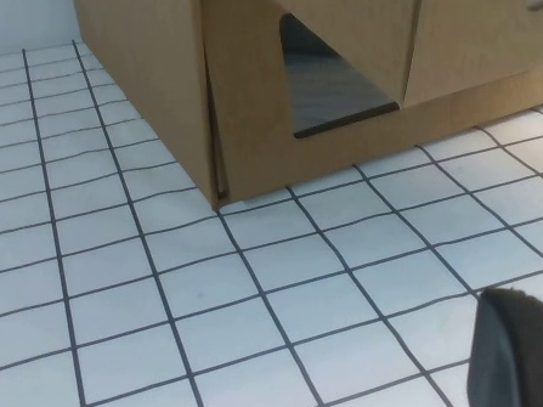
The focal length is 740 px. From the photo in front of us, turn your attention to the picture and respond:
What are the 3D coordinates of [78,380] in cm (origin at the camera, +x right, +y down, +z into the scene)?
(-8.8, 8.1, 34.1)

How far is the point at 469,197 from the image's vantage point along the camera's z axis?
43.3cm

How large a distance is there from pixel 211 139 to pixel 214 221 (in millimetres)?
49

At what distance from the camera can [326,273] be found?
387 millimetres

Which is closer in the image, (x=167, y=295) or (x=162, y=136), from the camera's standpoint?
(x=167, y=295)

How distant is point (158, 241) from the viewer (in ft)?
1.402

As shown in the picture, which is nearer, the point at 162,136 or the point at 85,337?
the point at 85,337

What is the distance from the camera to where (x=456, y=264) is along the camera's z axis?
1.261ft

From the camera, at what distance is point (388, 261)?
0.391 meters

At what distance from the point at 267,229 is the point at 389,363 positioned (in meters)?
0.123

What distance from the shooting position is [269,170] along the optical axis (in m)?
0.451

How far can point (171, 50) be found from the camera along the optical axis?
1.425ft

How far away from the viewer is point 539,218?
41.2 cm

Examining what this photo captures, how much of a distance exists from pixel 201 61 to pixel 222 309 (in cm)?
13.5

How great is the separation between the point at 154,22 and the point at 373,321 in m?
0.227

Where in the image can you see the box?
(352,22)

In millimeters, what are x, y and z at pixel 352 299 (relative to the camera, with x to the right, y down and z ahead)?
(40, 48, 369)
